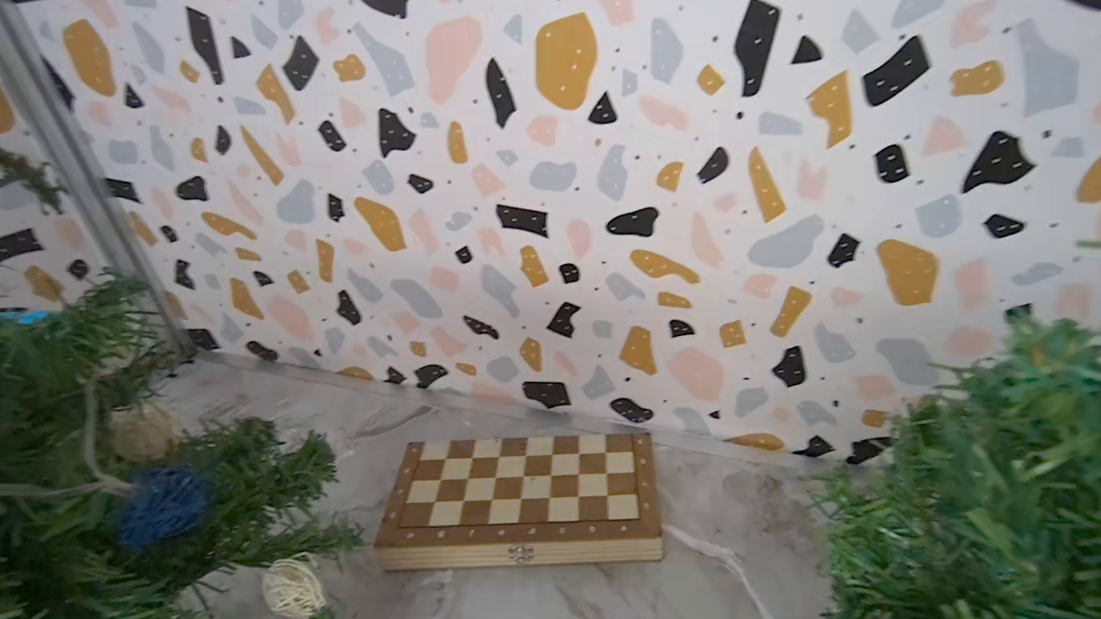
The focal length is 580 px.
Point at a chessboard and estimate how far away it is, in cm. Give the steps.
Position in the image: (524, 499)
Opposite edges: (386, 506), (656, 496)
Span in the image = sqrt((656 - 386)^2 + (506 - 496)^2) = 270 px
Physical span: about 23.9 cm
Distance = focal length * physical span / span in the image = 580 * 23.9 / 270 = 51.3 cm
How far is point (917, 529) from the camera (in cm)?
23.5
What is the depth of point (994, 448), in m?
0.193
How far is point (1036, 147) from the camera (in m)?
0.413
